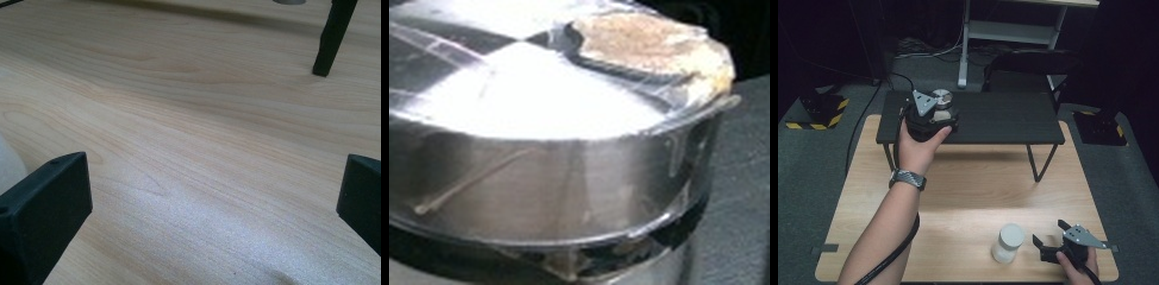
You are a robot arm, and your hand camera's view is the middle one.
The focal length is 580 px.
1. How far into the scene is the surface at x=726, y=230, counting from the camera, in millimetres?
261
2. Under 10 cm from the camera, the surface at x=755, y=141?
Nope.
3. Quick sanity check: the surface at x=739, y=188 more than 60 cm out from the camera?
Nope.
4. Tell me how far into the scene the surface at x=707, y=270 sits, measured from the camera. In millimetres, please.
236
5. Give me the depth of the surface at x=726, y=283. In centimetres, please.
22.9
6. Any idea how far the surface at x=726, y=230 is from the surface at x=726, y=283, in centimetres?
3.6
